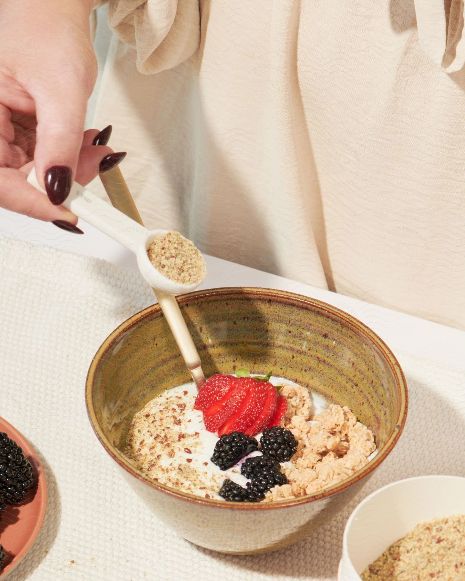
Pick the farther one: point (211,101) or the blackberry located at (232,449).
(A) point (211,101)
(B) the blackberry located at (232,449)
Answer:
A
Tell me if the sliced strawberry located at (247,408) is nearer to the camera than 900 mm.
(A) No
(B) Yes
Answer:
B
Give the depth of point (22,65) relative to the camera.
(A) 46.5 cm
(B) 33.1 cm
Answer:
A
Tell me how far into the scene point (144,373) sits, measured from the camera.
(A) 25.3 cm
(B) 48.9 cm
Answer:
B
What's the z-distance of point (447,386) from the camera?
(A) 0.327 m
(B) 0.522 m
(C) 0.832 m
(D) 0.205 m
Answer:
B
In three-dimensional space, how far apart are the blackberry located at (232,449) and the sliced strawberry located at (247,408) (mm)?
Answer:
27 mm.
